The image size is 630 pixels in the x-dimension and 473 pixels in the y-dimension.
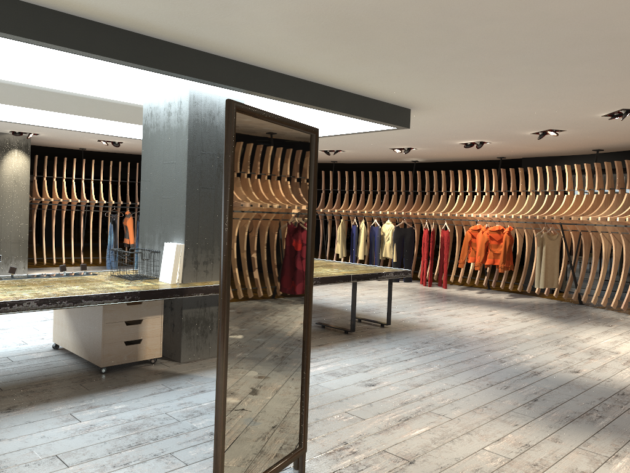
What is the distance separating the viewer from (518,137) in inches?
342

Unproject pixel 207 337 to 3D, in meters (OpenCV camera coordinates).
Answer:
(-1.04, 1.07, 5.27)

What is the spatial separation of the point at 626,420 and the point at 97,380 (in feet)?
13.4

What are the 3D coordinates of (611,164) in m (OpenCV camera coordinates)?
(5.55, -1.16, 10.20)

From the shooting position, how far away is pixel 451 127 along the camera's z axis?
8037 millimetres

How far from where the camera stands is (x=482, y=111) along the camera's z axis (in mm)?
6774

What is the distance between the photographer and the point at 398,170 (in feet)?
56.6

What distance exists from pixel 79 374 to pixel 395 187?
9.44 metres

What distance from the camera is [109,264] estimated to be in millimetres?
12423

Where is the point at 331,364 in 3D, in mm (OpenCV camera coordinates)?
(156, 1310, 5215)

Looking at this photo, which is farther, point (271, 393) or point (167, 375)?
point (167, 375)

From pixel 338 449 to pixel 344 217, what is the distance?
10.1 m

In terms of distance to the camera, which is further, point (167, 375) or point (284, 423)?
point (167, 375)

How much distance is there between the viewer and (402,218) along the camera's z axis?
1208cm

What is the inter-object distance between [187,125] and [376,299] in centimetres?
538

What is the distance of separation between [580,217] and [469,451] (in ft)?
21.9

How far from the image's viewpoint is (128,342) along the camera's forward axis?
540 cm

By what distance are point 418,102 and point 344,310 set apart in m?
3.37

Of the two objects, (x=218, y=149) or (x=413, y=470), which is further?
(x=218, y=149)

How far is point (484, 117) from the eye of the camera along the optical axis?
717 centimetres

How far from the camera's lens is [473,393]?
14.8 feet

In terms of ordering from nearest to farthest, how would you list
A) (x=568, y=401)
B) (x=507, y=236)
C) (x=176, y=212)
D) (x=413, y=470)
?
1. (x=413, y=470)
2. (x=568, y=401)
3. (x=176, y=212)
4. (x=507, y=236)

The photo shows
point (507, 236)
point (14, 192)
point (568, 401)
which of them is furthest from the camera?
point (14, 192)
